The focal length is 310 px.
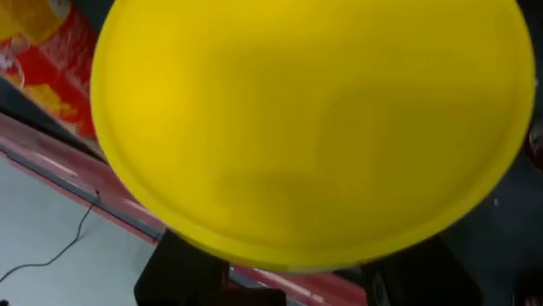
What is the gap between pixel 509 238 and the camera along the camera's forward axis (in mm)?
256

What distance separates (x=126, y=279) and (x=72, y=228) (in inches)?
13.14

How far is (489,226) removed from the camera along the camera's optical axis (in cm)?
26.2

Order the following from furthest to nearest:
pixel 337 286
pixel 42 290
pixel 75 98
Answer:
1. pixel 42 290
2. pixel 337 286
3. pixel 75 98

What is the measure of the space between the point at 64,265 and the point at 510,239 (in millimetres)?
1425

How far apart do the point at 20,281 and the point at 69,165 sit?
48.47 inches

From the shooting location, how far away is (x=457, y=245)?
0.850 feet

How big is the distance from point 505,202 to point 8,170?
1801 millimetres

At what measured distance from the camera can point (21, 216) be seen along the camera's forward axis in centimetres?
131.1

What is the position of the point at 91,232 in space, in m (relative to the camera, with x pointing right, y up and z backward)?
(-0.719, -0.319, -1.237)

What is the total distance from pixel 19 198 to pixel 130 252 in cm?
61.2

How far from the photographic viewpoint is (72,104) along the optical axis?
20.0 cm

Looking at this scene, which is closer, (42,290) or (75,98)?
(75,98)

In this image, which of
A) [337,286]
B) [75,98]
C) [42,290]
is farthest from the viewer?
[42,290]

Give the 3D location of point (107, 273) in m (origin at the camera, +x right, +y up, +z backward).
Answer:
(-0.622, -0.458, -1.177)

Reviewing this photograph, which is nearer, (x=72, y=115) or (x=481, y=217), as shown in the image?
(x=72, y=115)

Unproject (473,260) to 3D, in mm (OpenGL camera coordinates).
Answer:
(159, -85, -253)

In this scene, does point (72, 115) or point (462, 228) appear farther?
point (462, 228)

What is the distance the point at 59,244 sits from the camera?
1.240m

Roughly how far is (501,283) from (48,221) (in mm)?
1527

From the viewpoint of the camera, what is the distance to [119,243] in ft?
3.953

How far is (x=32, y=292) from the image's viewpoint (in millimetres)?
1179

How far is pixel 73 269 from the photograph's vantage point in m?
1.198
